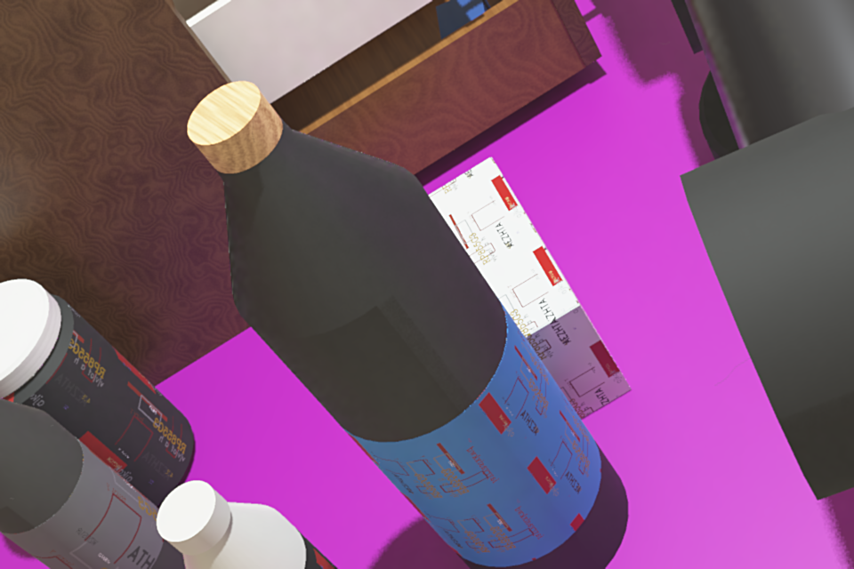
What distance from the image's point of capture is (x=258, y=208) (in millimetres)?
520

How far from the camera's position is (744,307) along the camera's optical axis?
1.269ft

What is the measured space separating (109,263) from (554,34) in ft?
0.988

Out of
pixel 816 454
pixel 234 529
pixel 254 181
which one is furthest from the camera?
pixel 234 529

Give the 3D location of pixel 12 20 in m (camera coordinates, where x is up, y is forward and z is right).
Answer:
(0.135, 0.727, -0.211)

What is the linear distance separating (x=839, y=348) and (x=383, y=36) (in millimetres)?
666

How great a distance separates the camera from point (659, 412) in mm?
734

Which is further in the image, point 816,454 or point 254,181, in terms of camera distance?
point 254,181

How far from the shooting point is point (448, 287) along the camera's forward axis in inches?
21.93

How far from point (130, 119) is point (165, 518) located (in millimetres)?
252

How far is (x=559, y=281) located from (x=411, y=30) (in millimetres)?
342

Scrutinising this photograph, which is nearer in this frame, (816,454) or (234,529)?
(816,454)

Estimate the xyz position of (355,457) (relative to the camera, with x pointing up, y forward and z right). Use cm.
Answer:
(-9.7, 80.6, -4.0)

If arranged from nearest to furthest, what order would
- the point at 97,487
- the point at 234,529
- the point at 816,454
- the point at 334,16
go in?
the point at 816,454 < the point at 234,529 < the point at 97,487 < the point at 334,16

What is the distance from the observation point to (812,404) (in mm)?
385

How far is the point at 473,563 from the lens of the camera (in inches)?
26.84

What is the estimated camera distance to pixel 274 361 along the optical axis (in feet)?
2.892

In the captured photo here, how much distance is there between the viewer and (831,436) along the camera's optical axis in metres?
0.392

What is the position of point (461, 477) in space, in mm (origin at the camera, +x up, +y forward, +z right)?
(-83, 612, 15)

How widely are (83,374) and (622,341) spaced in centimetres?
29.3

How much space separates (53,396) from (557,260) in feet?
0.958

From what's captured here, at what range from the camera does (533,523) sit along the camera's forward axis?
25.47 inches

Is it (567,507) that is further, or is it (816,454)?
(567,507)
